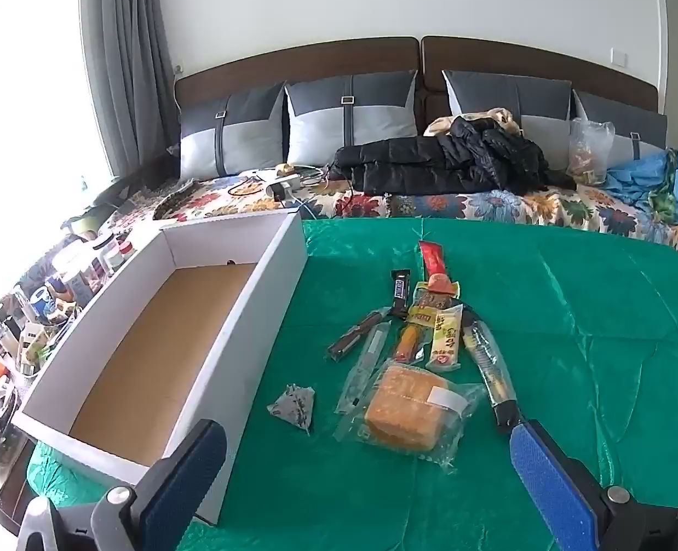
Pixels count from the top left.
**Question:** Who's farther from the camera here, point <274, 184> or point <535, 537>?
**Answer:** Point <274, 184>

**Question:** Estimate the true distance between point <274, 184> and point <110, 460>.
**Answer:** 1.005 m

**Question:** What is the distance between point <535, 537> and point <119, 159>, measured point to point?
**Answer:** 2.035 m

**Question:** Does the camera see point <119, 159> from a shorter distance than point <229, 363>? Return a boolean.
**Answer:** False

